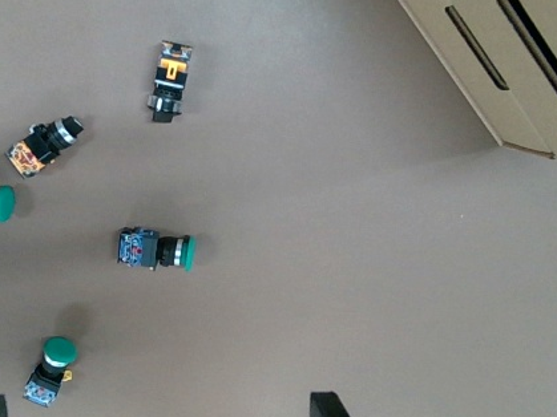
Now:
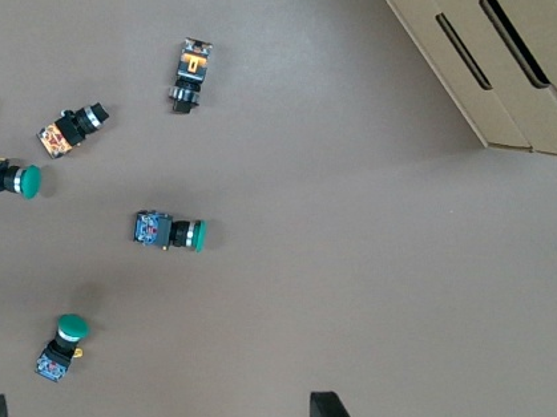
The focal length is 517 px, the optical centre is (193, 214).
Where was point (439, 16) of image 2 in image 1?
[449, 9]
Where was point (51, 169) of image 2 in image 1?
[24, 187]
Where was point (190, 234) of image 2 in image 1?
[178, 252]
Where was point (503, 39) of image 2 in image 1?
[524, 42]
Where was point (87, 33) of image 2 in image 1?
[52, 38]
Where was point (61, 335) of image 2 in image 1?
[48, 361]
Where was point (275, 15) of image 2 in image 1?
[263, 8]
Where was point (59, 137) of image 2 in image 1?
[29, 156]
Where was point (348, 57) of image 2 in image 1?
[346, 52]
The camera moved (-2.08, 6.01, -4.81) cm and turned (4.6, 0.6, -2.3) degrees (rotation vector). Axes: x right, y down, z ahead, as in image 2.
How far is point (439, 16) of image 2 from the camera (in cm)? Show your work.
Match in image 1: (449, 9)
Lens distortion: small
Corrected for the turn = (449, 9) rotated by (-4.6, -0.6, 2.3) degrees = (442, 66)
Shift in y = 66 - 16 = 50 px
Pixels from centre = 66 - 214 = -148 px
Depth = (focal length * move down - pixels from centre * move ahead) / shift = (517 * 6.01 - (-148) * (-4.81)) / 50 = (3107.17 - 711.88) / 50 = 2395.29 / 50 = 47.9 cm
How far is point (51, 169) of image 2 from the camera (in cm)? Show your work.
Match in image 1: (24, 187)
Lens distortion: small
Corrected for the turn = (24, 187) rotated by (-4.6, -0.6, 2.3) degrees = (19, 222)
Shift in y = 222 - 169 = 53 px
Pixels from centre = 222 - 214 = 8 px
Depth = (focal length * move down - pixels from centre * move ahead) / shift = (517 * 6.01 - 8 * (-4.81)) / 53 = (3107.17 - (-38.48)) / 53 = 3145.65 / 53 = 59.4 cm
